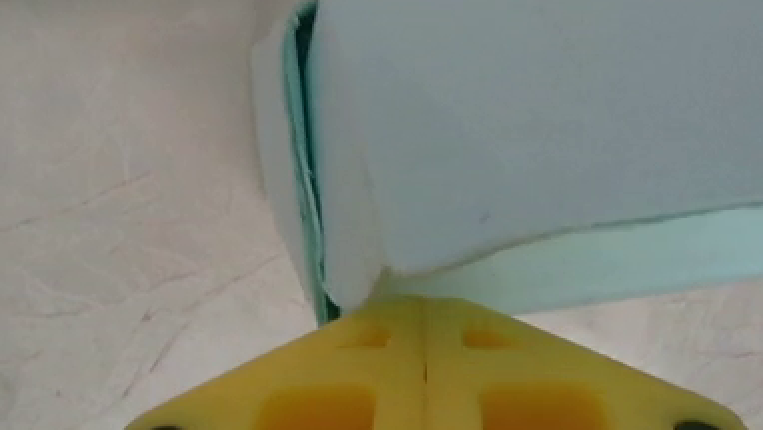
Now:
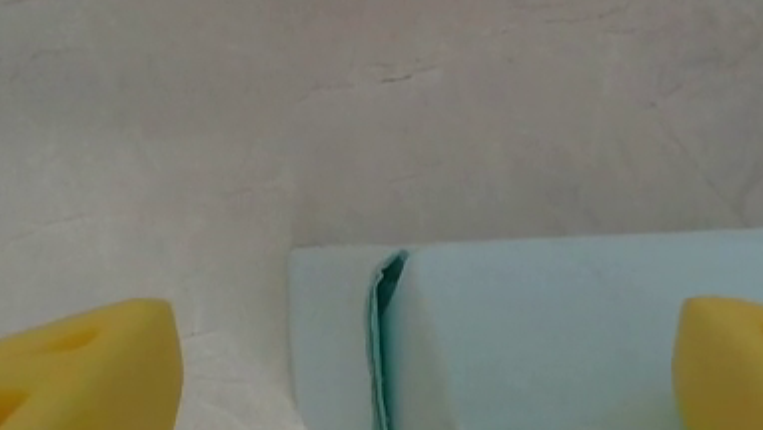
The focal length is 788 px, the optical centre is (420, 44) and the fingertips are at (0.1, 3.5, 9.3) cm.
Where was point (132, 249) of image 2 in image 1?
[44, 104]
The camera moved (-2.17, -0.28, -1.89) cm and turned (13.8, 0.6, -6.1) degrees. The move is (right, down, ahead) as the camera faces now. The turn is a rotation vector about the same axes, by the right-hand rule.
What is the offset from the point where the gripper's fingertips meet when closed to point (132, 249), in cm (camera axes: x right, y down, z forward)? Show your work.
In image 1: (44, 104)
Lens distortion: small
Without the rotation = (44, 104) rotated by (-13.8, -0.6, 6.1) degrees = (3, 259)
Shift in x = 3 - 132 = -129 px
Pixels from centre = 3 - 420 = -417 px
Depth = (focal length * move right - pixels from centre * move ahead) / shift = (788 * (-2.17) - (-417) * (-1.89)) / (-129) = (-1709.96 - 788.13) / (-129) = -2498.09 / (-129) = 19.4 cm
Right of the camera = (x - centre x) * depth / focal length = (132 - 420) * 19.4 / 788 = -7.1 cm
Down from the camera = (y - centre y) * depth / focal length = (249 - 44) * 19.4 / 788 = 5.0 cm
From the fingertips = (right, down, depth) - fingertips = (-7.1, 5.0, 19.4) - (0.1, 3.5, 9.3) = (-7.2, 1.5, 10.1) cm
If I closed now, would that point be between the fingertips? no
